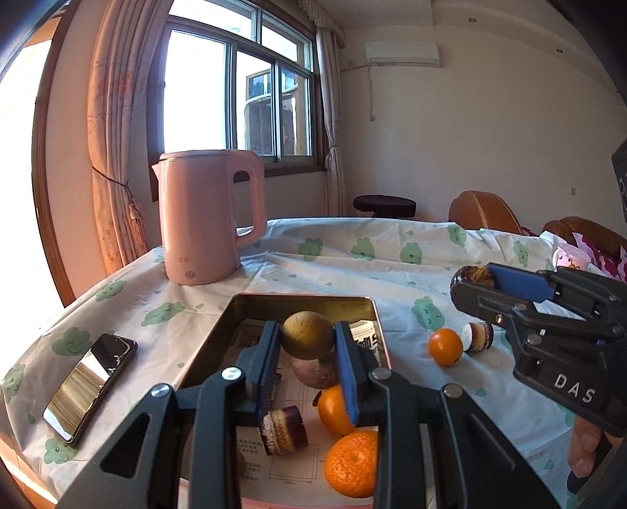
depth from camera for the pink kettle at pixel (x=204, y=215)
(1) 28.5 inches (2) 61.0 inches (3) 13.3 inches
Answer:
(3) 13.3 inches
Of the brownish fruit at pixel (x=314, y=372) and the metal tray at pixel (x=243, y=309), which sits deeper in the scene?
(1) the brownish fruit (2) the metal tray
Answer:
(2) the metal tray
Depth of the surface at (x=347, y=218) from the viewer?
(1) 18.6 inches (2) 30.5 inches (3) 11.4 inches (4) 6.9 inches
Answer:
(1) 18.6 inches
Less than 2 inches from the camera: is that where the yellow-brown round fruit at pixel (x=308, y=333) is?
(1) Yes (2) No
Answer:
(2) No
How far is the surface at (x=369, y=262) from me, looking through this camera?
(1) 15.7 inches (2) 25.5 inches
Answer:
(1) 15.7 inches
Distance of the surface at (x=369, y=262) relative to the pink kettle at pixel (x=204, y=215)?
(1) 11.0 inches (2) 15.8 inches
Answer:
(1) 11.0 inches
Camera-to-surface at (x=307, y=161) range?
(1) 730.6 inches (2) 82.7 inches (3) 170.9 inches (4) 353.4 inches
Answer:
(2) 82.7 inches
